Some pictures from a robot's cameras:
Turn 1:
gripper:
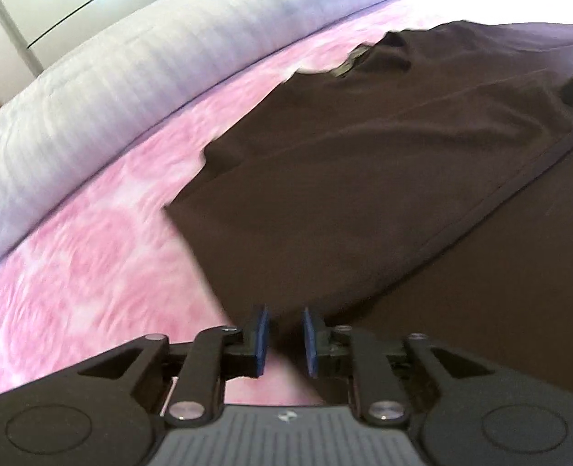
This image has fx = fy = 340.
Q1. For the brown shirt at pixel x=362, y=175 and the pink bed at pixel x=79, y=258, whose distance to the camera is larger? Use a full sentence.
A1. Depth comparison of the brown shirt at pixel x=362, y=175 and the pink bed at pixel x=79, y=258: the farther is the pink bed.

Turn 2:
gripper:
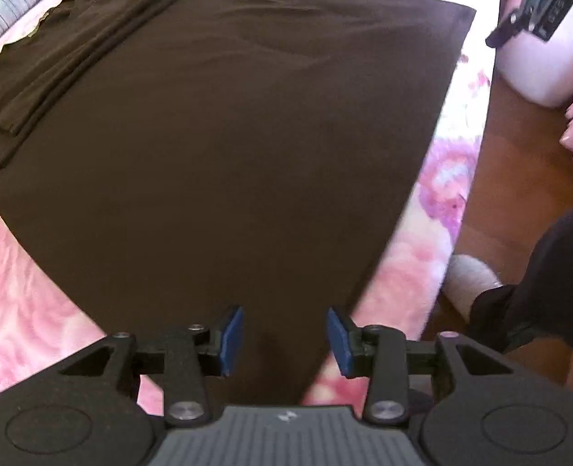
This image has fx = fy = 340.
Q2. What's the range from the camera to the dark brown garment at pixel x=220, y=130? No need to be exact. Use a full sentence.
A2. Seen from the camera, the dark brown garment at pixel x=220, y=130 lies at a depth of 27 centimeters.

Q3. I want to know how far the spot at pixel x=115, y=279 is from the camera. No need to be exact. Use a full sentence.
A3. The estimated depth of the spot at pixel x=115, y=279 from the camera is 23 centimeters.

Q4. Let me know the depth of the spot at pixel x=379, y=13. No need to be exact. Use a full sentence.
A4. The spot at pixel x=379, y=13 appears at a camera distance of 31 centimeters.

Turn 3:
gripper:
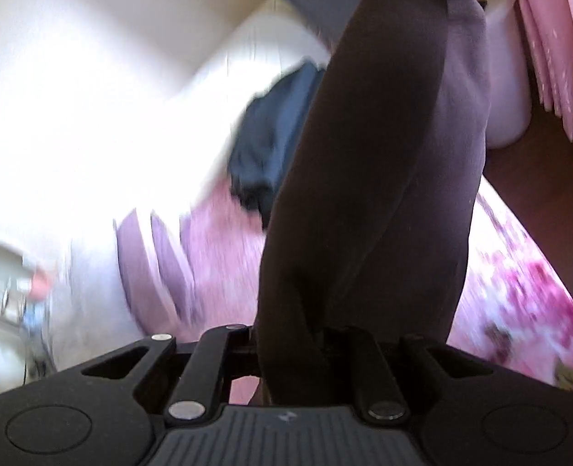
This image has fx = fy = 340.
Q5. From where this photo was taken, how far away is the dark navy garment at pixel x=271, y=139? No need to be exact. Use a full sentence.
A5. The dark navy garment at pixel x=271, y=139 lies at roughly 66 centimeters from the camera.

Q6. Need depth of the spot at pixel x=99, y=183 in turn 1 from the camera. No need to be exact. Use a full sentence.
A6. The z-distance from the camera to the spot at pixel x=99, y=183 in turn 1 is 39 centimeters.

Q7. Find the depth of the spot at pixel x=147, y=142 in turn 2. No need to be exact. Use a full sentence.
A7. The camera depth at the spot at pixel x=147, y=142 in turn 2 is 27 centimeters.

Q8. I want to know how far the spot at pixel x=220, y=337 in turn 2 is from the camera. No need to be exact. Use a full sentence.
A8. The spot at pixel x=220, y=337 in turn 2 has a depth from the camera of 10 centimeters.

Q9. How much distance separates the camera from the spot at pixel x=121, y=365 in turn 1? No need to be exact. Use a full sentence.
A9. The camera's distance to the spot at pixel x=121, y=365 in turn 1 comes out to 8 centimeters.

